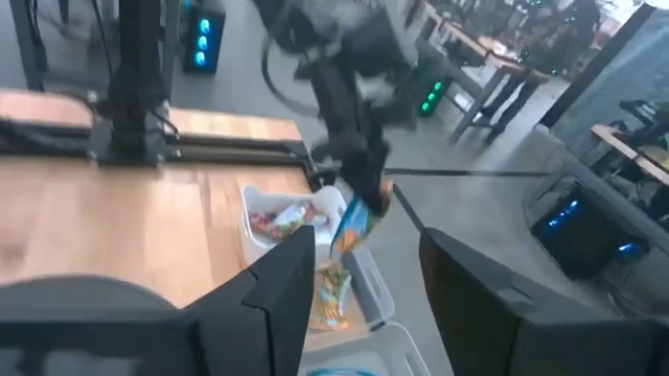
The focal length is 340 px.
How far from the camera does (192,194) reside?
63.9 centimetres

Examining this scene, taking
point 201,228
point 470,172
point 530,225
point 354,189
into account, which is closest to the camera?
point 354,189

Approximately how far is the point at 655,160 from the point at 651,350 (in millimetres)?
3117

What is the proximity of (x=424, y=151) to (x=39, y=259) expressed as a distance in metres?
2.90

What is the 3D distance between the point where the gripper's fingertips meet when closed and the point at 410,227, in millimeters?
2151

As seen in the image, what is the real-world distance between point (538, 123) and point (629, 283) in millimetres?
3005

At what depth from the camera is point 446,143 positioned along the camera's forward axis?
335.5cm

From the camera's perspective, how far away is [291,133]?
0.91 meters

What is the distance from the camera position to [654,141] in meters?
2.41

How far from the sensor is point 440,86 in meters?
3.37

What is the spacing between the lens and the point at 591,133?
258.5cm

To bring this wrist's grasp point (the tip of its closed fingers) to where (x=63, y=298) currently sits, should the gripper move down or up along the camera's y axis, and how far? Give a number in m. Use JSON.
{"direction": "down", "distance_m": 0.128}

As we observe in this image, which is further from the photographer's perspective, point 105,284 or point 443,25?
point 443,25

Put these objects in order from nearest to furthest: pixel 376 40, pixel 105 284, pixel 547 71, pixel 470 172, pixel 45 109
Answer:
1. pixel 376 40
2. pixel 105 284
3. pixel 45 109
4. pixel 470 172
5. pixel 547 71

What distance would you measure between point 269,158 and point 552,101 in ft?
17.60

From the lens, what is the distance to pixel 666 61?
12.827 feet

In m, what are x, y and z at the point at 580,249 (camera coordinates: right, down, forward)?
(1.797, 0.462, 2.423)

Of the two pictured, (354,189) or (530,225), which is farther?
(530,225)

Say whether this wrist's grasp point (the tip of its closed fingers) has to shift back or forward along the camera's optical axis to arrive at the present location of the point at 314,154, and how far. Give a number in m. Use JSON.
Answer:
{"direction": "forward", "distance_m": 0.254}

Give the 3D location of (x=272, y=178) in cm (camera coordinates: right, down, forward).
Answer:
(-13.8, -1.7, 75.3)

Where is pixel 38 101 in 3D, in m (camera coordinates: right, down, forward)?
(-0.585, -0.166, 0.658)

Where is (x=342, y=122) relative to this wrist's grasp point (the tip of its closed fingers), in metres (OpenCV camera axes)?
(-0.001, -0.093, 0.286)

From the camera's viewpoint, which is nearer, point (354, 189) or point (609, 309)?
point (354, 189)

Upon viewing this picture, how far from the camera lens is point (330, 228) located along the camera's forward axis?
68.3cm

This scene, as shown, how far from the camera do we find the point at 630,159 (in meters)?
2.32

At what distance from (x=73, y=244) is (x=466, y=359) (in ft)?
1.93

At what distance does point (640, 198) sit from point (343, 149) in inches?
125.65
